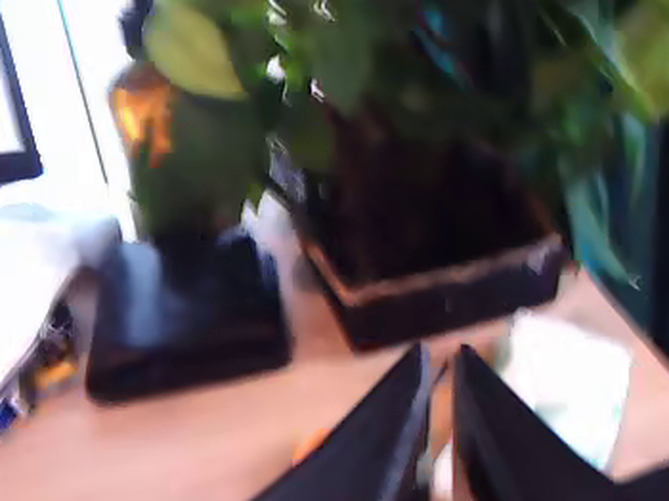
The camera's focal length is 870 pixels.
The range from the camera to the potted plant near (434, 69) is 0.407 metres.
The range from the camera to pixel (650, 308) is 0.667 metres.
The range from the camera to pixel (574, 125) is 0.483 metres.
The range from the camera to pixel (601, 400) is 0.382 metres.
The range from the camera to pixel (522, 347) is 0.415 metres.
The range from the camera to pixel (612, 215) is 0.561 metres.
